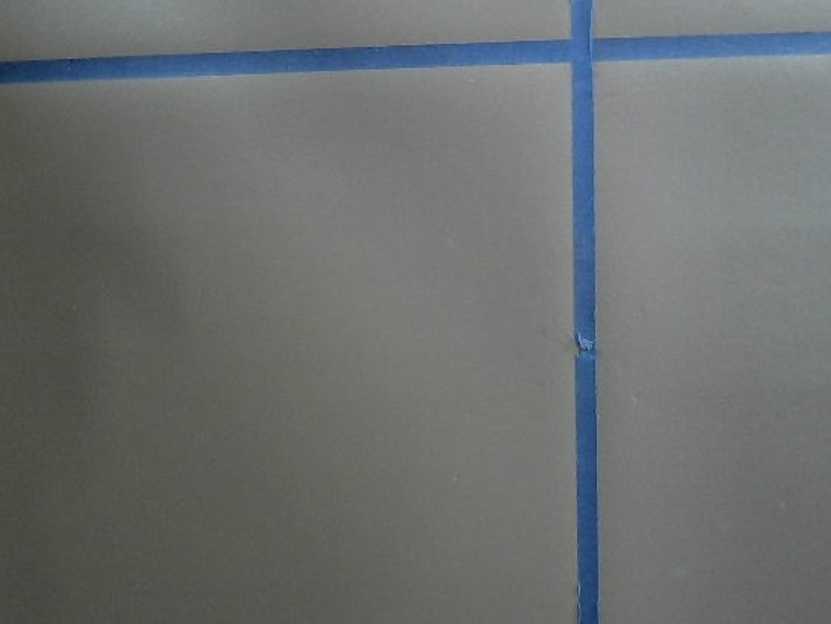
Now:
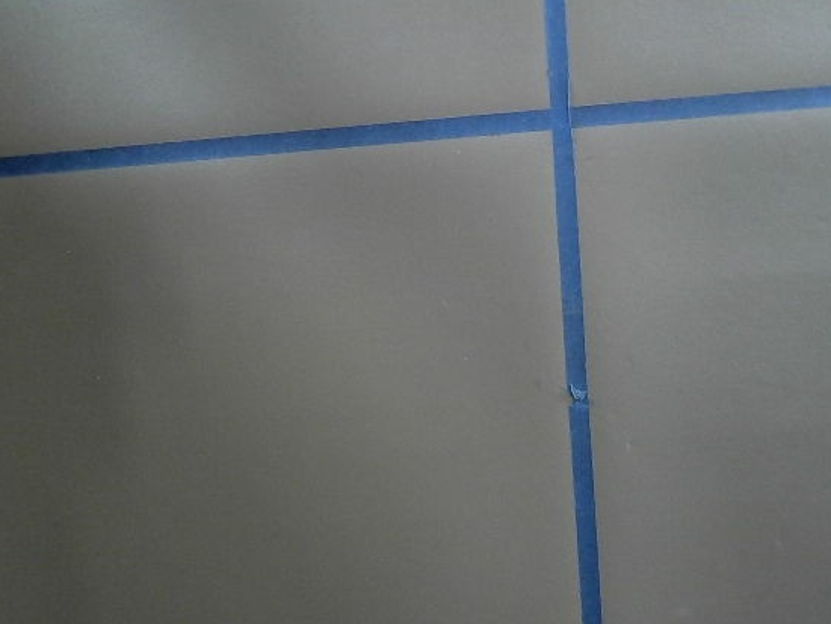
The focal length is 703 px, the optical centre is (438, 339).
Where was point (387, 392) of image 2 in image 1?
[385, 334]
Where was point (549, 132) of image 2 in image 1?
[568, 64]
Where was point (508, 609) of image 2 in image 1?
[502, 565]
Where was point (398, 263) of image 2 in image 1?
[401, 198]
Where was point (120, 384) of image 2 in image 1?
[97, 316]
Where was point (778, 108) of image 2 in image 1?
[808, 51]
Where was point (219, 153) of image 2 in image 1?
[213, 69]
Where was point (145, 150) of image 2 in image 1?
[132, 62]
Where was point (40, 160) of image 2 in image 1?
[14, 68]
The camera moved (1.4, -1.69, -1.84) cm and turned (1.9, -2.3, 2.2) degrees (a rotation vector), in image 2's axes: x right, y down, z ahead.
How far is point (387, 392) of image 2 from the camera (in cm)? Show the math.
Same point in image 1: (385, 334)
Lens distortion: small
Without the rotation = (385, 334) rotated by (-1.9, 2.3, -2.2) degrees = (414, 359)
Parallax in y = 359 - 392 = -33 px
Pixels from centre = 359 - 339 = 20 px
Depth = (focal length × move down - pixels from centre × move ahead) / parallax = (703 × (-1.69) - 20 × (-1.84)) / (-33) = (-1188.07 - (-36.8)) / (-33) = -1151.27 / (-33) = 34.9 cm
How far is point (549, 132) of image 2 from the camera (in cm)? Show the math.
Same point in image 1: (568, 64)
Lens distortion: small
Without the rotation = (568, 64) rotated by (-1.9, 2.3, -2.2) degrees = (585, 83)
Parallax in y = 83 - 132 = -49 px
Pixels from centre = 83 - 339 = -256 px
Depth = (focal length × move down - pixels from centre × move ahead) / parallax = (703 × (-1.69) - (-256) × (-1.84)) / (-49) = (-1188.07 - 471.04) / (-49) = -1659.11 / (-49) = 33.9 cm
